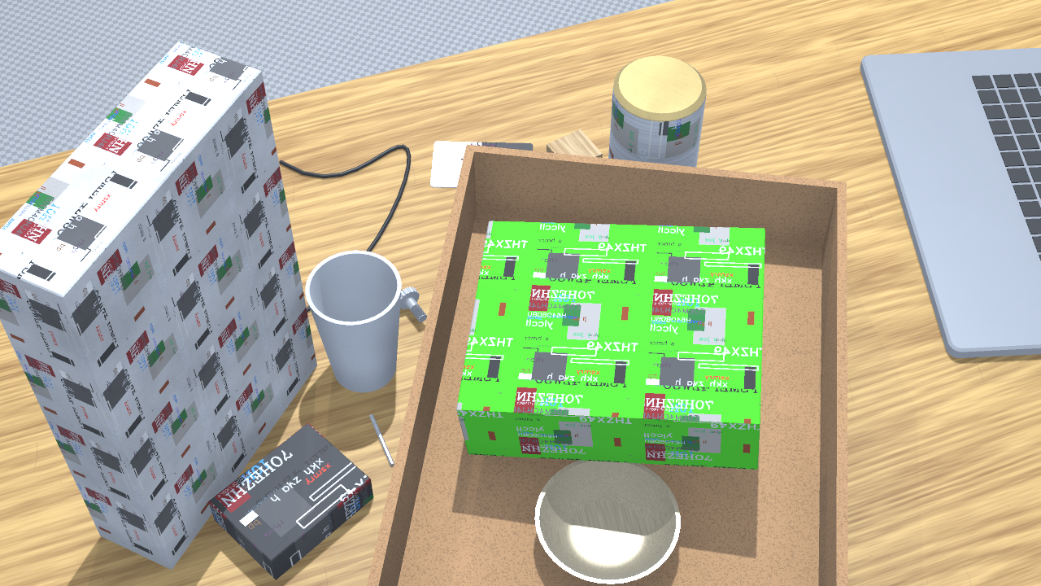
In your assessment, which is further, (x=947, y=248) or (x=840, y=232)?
(x=947, y=248)

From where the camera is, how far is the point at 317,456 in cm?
102.2

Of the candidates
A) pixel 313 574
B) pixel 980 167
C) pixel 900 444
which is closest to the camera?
pixel 313 574

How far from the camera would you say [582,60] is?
1.320 metres

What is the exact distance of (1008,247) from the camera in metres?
1.163

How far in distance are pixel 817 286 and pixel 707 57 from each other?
281mm

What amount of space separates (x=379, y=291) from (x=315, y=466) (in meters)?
0.140

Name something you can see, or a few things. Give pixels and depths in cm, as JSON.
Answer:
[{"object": "bolt", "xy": [411, 303], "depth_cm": 112.6}, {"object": "box", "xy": [616, 344], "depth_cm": 100.1}]

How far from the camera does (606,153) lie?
1.246 metres

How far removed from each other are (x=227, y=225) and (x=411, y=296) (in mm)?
259

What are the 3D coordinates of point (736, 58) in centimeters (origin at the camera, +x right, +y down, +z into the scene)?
(19.8, -21.5, 132.1)

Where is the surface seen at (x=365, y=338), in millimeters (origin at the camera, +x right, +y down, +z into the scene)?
(-110, 32, 1024)

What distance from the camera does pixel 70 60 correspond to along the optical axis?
229.6 cm

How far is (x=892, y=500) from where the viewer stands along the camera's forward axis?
3.382ft

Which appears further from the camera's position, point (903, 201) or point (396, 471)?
point (903, 201)

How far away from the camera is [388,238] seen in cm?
118.6

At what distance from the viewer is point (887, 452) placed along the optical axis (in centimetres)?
105.6

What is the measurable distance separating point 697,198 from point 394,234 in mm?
250
